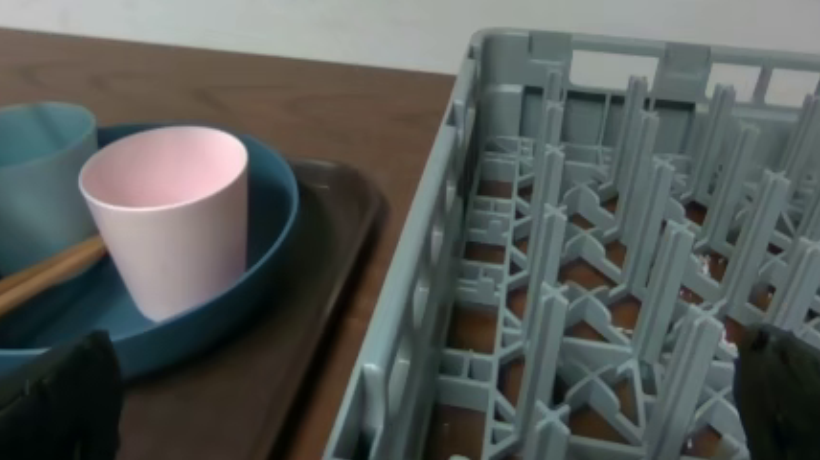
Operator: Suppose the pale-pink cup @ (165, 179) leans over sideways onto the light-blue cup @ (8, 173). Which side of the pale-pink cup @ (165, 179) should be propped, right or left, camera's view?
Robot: left
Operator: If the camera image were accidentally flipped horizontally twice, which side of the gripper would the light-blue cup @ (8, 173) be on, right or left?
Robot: left
